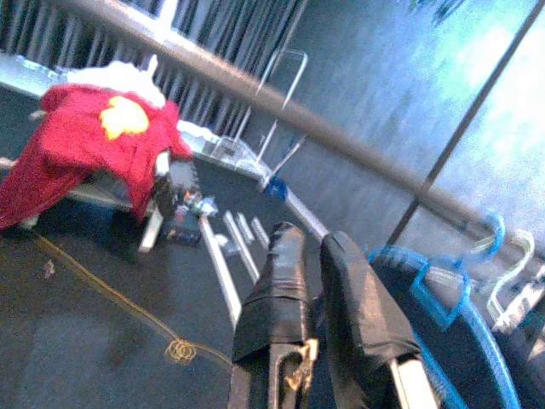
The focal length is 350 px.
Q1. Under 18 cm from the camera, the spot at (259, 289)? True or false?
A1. True

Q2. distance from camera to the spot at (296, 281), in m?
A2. Approximately 0.076 m.

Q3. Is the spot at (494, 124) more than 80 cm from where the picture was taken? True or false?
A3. True

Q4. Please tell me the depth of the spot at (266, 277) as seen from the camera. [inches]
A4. Close to 3.1 in.

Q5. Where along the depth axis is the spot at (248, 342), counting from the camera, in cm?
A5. Roughly 6.7 cm.

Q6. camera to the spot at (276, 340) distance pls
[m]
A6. Somewhere near 0.064 m.

